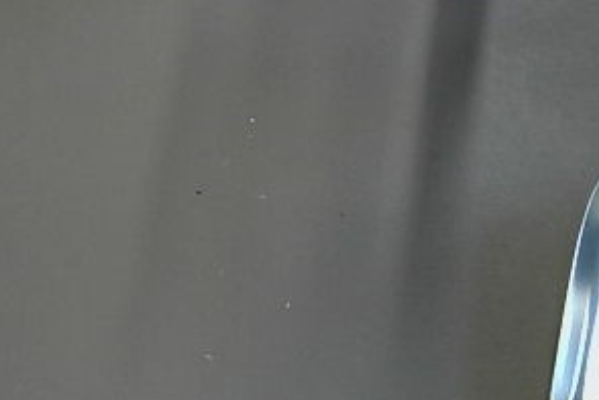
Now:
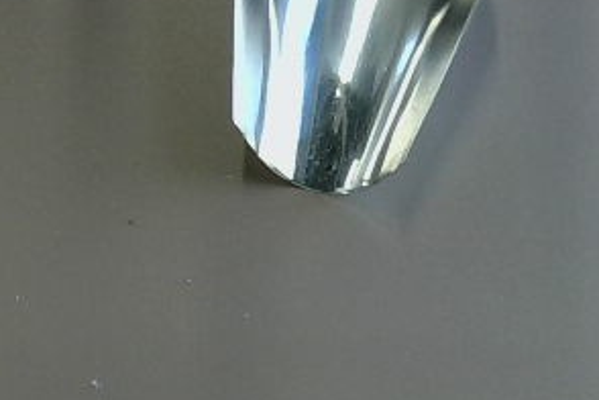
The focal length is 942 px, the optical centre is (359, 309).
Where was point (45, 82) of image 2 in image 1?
[370, 324]
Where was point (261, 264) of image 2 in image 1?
out of view
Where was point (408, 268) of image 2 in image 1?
out of view
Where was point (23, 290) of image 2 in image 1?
out of view
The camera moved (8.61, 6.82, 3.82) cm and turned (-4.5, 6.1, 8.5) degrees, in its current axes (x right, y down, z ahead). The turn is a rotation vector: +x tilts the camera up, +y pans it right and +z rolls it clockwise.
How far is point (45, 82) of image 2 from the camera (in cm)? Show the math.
In image 1: (370, 324)
Lens distortion: small
Corrected for the turn = (370, 324) rotated by (4.5, -6.1, -8.5) degrees = (266, 256)
Shift in x = 266 - 45 = 221 px
Pixels from centre = 266 - 359 = -93 px
Depth = (focal length × move right - pixels from centre × move ahead) / shift = (942 × 8.61 - (-93) × 3.82) / 221 = (8110.62 - (-355.26)) / 221 = 8465.88 / 221 = 38.3 cm
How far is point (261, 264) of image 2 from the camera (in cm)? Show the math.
In image 1: out of view, so can't triangulate
Depth ≈ 37.1 cm
